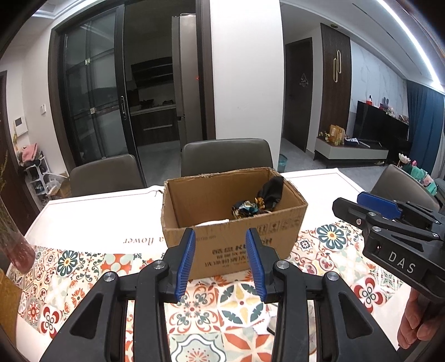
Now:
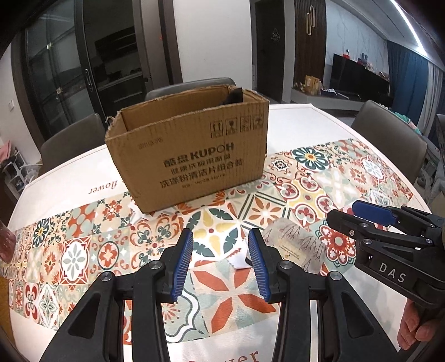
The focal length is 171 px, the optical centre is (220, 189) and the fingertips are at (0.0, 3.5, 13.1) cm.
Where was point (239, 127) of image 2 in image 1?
[279, 227]
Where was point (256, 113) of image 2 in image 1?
[296, 216]
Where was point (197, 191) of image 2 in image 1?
[234, 269]
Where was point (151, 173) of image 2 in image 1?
[199, 256]
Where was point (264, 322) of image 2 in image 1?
out of view
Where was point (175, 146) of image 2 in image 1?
[224, 241]
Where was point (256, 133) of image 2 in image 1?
[292, 230]
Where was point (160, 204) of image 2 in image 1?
[199, 275]
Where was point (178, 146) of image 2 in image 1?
[227, 241]
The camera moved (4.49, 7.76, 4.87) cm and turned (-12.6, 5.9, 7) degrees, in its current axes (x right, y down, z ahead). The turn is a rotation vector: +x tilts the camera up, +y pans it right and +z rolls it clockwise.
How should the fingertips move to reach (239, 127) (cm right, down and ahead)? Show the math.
Same point in image 1: (279, 227)
Lens distortion: too large to triangulate
Depth by eye ≈ 22.4 cm
Right of the camera ≈ 2.6 cm
Down from the camera ≈ -8.6 cm
From the fingertips = (right, down, depth) - fingertips = (2.6, -8.6, 22.4) - (0.0, 3.5, 13.1) = (2.6, -12.1, 9.3) cm
Is that point where the fingertips would close? no
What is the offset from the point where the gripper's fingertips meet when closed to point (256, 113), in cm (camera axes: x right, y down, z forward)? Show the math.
Same point in image 1: (296, 216)
Lens distortion: too large to triangulate
Depth by eye ≈ 21.7 cm
Right of the camera ≈ 5.0 cm
Down from the camera ≈ -10.6 cm
From the fingertips = (right, down, depth) - fingertips = (5.0, -10.6, 21.7) - (0.0, 3.5, 13.1) = (5.0, -14.1, 8.6) cm
Is that point where the fingertips would close? no
